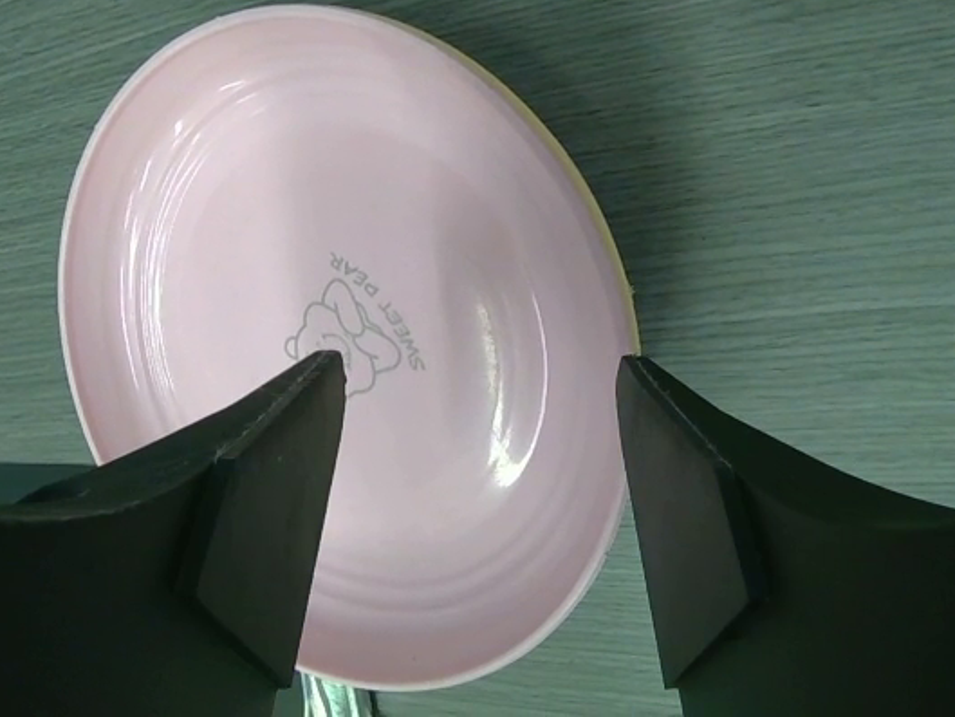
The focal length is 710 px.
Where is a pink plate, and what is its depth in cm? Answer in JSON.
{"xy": [309, 179], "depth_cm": 21.5}
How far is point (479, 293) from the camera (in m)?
0.202
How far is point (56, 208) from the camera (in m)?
0.278
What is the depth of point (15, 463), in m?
0.315
